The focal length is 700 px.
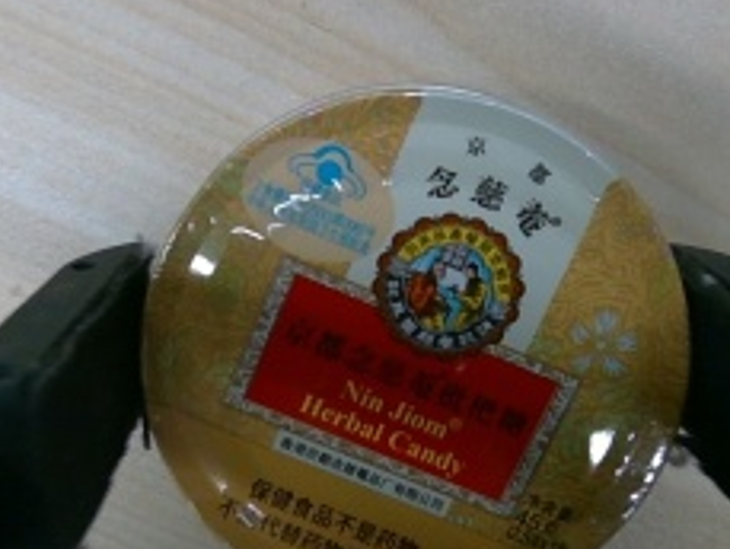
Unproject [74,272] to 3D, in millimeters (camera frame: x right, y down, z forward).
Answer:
(-36, 0, 85)

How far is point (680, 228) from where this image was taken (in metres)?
0.11

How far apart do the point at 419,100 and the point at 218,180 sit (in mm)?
23

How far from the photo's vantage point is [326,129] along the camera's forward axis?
7.2 cm

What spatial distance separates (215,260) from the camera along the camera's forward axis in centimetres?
7.5

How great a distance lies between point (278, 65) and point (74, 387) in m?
0.06

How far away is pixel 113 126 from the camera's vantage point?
0.347 feet

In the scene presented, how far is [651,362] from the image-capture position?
7.8cm

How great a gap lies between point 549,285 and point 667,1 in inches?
2.21

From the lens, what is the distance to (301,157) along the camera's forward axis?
0.238ft

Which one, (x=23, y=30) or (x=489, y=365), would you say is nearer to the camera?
(x=489, y=365)

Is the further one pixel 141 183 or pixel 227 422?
pixel 141 183

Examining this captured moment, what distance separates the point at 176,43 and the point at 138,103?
11 mm

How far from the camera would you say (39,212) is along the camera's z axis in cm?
10.8

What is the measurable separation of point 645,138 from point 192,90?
70 millimetres

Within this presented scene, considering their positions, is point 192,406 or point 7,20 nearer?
point 192,406

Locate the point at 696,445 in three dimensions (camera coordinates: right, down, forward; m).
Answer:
(0.040, 0.020, 0.085)

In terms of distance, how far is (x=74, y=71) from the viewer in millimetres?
104

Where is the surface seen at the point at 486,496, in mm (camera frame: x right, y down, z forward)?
(14, 25, 80)

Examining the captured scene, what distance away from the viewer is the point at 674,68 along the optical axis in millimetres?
105

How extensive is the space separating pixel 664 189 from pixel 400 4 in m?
0.05
